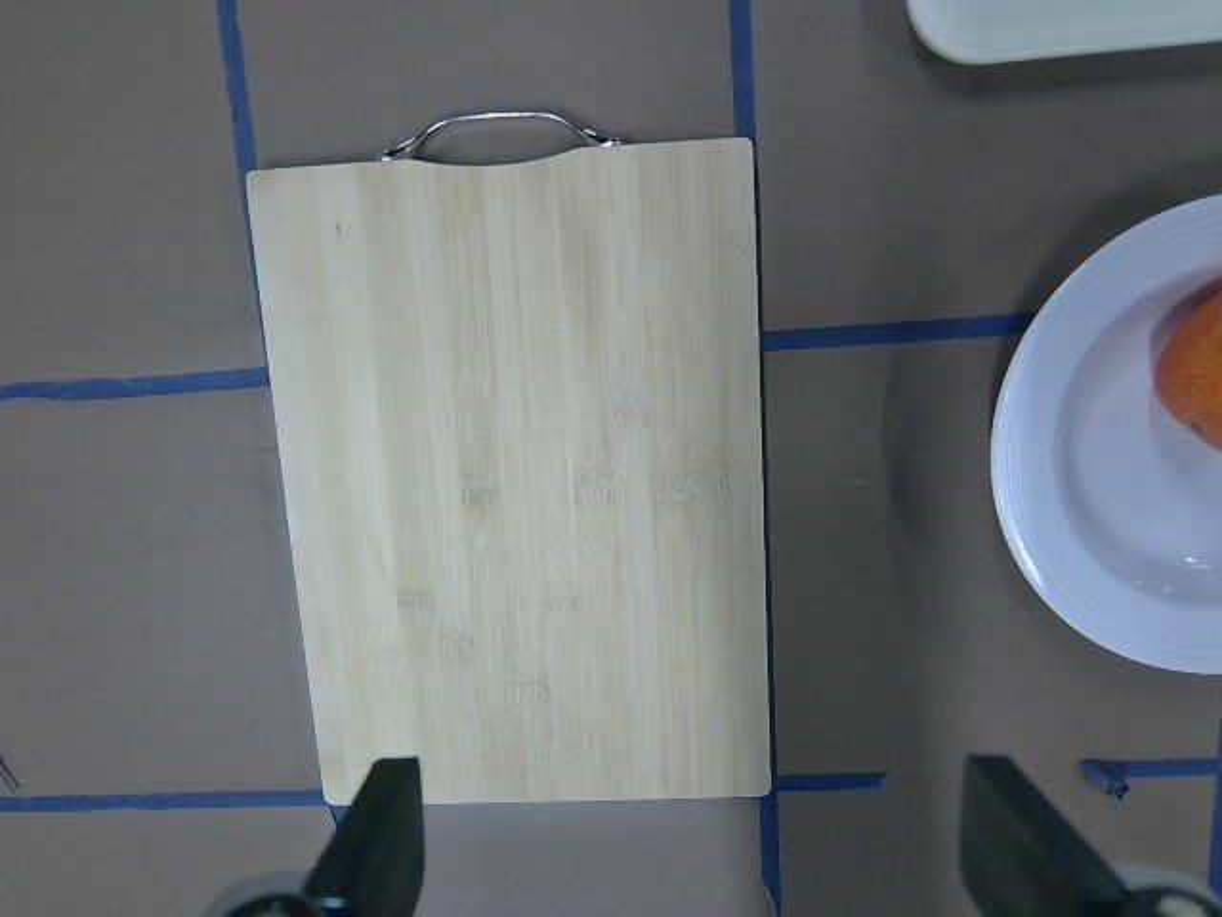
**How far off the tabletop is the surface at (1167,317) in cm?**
1.6 centimeters

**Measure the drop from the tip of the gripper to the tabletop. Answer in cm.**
29.2 centimeters

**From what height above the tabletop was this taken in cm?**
43.9 centimeters

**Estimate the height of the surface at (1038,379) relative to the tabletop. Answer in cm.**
2.7 centimeters

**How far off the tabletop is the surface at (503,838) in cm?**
0.0 centimeters

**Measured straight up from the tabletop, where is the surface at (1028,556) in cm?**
3.3 centimeters

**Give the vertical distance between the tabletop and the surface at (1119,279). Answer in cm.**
2.8 centimeters

